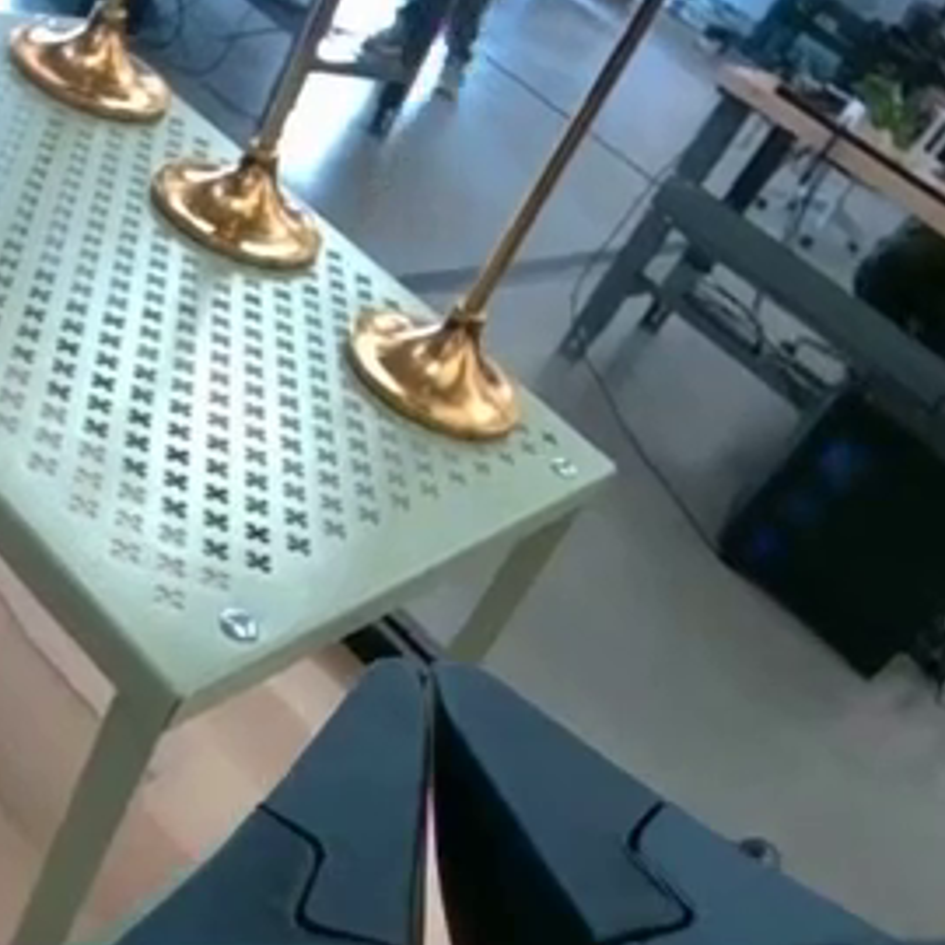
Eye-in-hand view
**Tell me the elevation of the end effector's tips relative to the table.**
255 mm.

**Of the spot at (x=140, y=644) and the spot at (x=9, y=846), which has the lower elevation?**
The spot at (x=9, y=846).

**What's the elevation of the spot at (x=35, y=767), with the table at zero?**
0 mm.

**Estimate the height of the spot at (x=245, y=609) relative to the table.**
148 mm.

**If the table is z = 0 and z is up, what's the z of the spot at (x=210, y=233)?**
151 mm.

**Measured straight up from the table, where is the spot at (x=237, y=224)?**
154 mm.

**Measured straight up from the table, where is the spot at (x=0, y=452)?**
148 mm.

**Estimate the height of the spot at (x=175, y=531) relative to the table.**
147 mm.

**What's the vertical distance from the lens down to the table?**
326 mm.

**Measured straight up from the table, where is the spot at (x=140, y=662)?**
147 mm.

